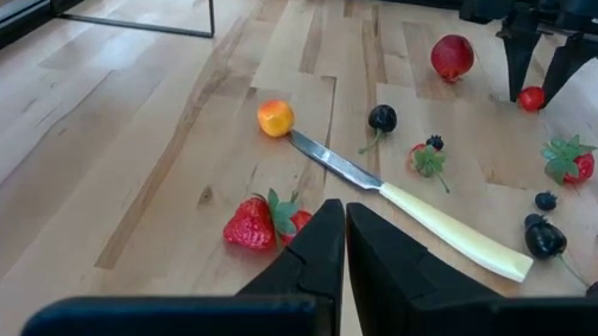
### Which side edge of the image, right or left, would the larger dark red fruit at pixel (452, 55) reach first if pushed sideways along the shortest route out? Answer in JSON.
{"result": "right"}

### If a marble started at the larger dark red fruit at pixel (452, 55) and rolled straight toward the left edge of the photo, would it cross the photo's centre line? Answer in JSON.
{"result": "yes"}

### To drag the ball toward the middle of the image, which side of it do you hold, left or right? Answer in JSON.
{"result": "left"}

